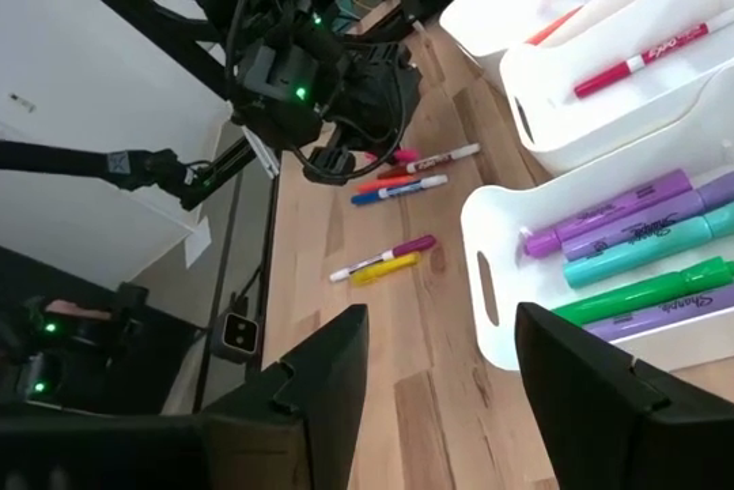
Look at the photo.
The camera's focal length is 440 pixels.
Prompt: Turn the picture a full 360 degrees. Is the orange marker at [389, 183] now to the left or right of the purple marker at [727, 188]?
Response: left

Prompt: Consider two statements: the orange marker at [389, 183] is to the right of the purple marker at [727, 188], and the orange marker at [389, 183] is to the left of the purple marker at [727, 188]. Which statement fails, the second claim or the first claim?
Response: the first claim

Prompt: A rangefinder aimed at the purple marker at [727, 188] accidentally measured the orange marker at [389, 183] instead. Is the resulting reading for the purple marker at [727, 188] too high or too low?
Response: too high

